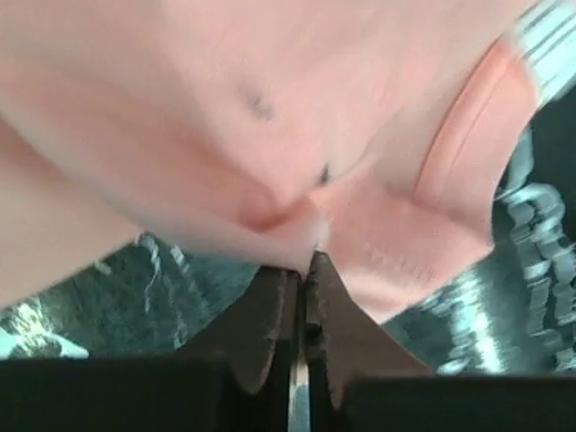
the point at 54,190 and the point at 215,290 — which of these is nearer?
the point at 54,190

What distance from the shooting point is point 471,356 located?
25.0 cm

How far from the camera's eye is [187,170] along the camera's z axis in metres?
0.151

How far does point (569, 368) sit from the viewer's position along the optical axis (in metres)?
0.279

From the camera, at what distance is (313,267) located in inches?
5.04

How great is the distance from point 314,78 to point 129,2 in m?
0.052

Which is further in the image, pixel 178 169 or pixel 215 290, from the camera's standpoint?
pixel 215 290

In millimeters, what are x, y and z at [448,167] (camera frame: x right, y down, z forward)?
(51, -15, 188)

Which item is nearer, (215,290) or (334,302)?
(334,302)

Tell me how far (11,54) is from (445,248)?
13.4 cm

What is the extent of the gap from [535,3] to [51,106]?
14.4 cm

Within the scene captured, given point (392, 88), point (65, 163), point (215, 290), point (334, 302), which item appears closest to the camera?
point (334, 302)

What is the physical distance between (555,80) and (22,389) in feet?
0.649

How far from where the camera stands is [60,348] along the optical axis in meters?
0.183

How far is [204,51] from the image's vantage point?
147 millimetres

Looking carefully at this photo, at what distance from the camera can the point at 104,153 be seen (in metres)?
0.144

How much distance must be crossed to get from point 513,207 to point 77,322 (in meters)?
0.161

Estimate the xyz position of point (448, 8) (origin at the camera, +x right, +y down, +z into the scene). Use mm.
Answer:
(47, -61, 170)

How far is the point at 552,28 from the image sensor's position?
0.605ft

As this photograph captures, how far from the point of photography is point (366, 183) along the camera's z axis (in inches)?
7.21

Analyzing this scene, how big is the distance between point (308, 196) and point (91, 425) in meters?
0.138

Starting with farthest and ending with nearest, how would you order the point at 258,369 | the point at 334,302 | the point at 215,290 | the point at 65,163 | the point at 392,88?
the point at 215,290, the point at 392,88, the point at 65,163, the point at 334,302, the point at 258,369

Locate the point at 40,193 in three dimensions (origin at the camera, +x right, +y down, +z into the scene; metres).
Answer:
(-0.063, -0.006, 0.154)
